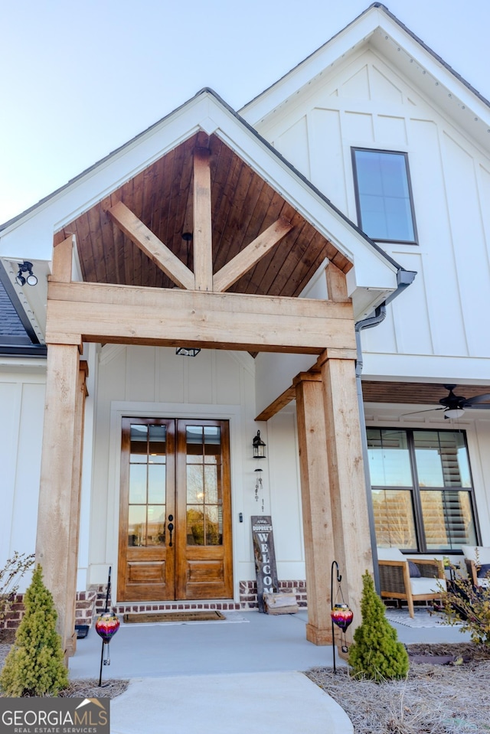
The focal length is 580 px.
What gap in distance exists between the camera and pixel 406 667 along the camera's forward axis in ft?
12.6

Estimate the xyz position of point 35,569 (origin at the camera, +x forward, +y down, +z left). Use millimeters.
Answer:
(3594, 1249, 1289)

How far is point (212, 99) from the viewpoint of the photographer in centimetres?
463

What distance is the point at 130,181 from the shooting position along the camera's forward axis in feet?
15.0

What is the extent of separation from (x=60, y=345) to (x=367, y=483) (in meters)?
3.21

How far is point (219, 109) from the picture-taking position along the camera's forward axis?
4633mm

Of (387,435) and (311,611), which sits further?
(387,435)

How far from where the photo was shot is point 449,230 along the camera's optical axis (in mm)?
7152

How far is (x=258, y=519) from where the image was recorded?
295 inches

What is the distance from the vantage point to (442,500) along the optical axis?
846 centimetres

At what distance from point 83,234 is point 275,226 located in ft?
5.14

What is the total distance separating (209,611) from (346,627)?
354 centimetres

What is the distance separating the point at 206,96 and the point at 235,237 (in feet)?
5.21

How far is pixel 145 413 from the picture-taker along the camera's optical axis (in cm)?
754

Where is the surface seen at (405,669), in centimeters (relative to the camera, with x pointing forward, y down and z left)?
(383, 198, -105)

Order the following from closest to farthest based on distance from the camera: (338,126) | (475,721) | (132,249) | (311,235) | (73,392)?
(475,721)
(73,392)
(311,235)
(132,249)
(338,126)

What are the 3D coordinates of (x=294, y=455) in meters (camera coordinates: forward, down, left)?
(7.84, 1.19, -0.66)

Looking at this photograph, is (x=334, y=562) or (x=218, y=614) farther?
(x=218, y=614)

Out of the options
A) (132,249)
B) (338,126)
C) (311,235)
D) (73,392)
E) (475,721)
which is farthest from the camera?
(338,126)

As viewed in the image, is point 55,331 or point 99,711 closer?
point 99,711

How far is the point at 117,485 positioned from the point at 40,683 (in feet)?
13.1

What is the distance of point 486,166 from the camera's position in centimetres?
762

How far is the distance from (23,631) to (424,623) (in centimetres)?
444
